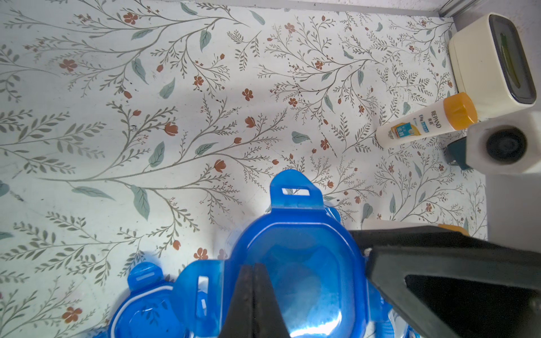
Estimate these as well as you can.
Operator: Please determine whether pixel x=230, y=184 is closer to the camera than the lid located at x=310, y=263.
Robot: No
Operator: Please compare pixel x=420, y=51 and pixel x=303, y=251 and say which is nearer to the camera.
Robot: Pixel x=303, y=251
Operator: distance from the lid located at x=310, y=263 to pixel x=473, y=226? A rough figure will do.
Robot: Roughly 0.49m
Operator: How far away from the viewer does pixel x=388, y=36 sit? A rough figure will do.
Robot: Roughly 0.39m
Operator: What's the straight distance from pixel x=224, y=248 over to pixel x=388, y=36? A rough figure will do.
Robot: Roughly 0.50m
Operator: Is the distance from the camera to pixel x=473, y=226 smaller than the distance from the camera to pixel x=224, y=248?
Robot: No
